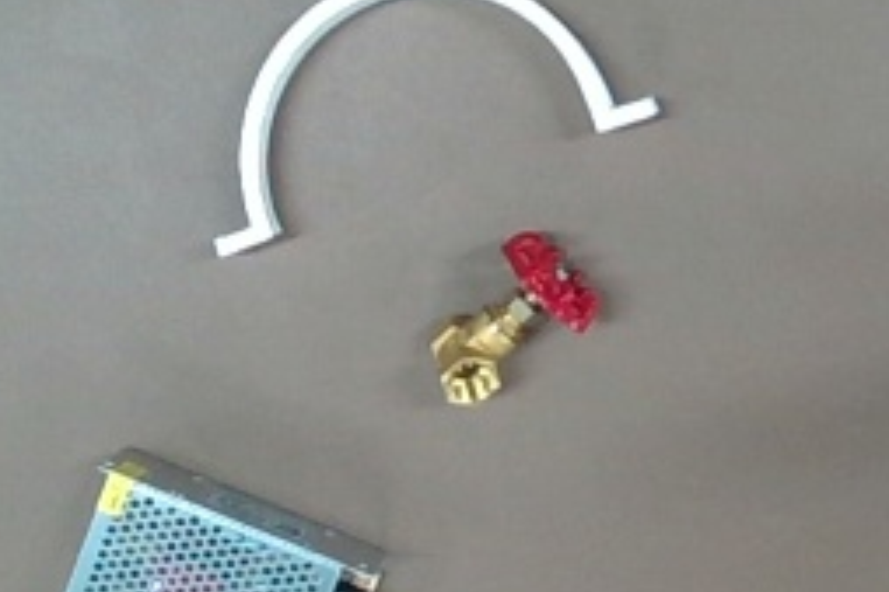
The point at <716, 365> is 0 inches above the table.
